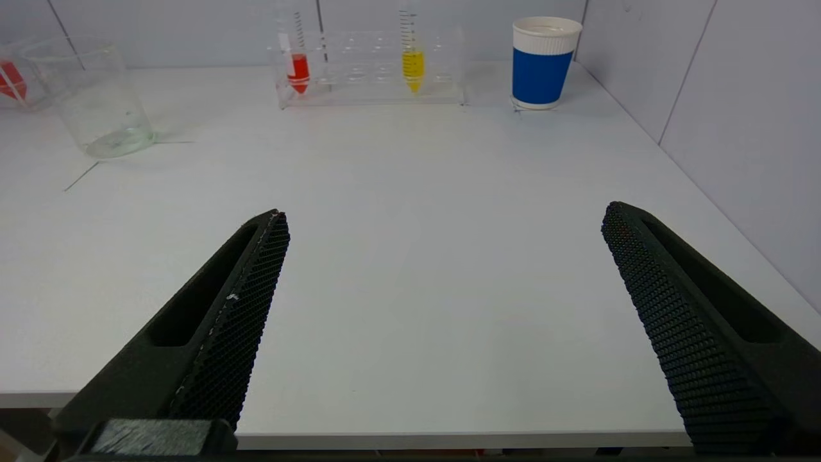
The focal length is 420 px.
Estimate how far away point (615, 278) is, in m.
0.291
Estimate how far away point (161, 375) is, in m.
0.069
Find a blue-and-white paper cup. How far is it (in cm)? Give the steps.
Location: (546, 36)
Edges: (513, 62), (569, 63)
Size in pixels = sqrt((569 - 513)^2 + (63 - 62)^2) = 56 px
Physical size: about 6.2 cm
Depth = focal length * physical size / size in pixels = 420 * 6.2 / 56 = 46.5 cm
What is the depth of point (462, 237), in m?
0.330
